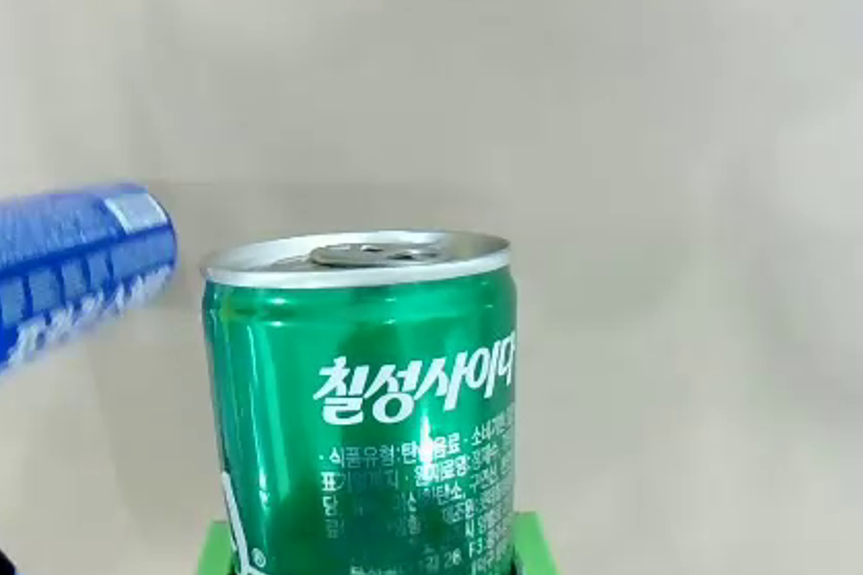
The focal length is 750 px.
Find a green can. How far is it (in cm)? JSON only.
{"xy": [363, 347], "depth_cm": 10.1}
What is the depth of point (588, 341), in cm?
27.8
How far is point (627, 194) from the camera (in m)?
0.260
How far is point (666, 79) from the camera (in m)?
0.246
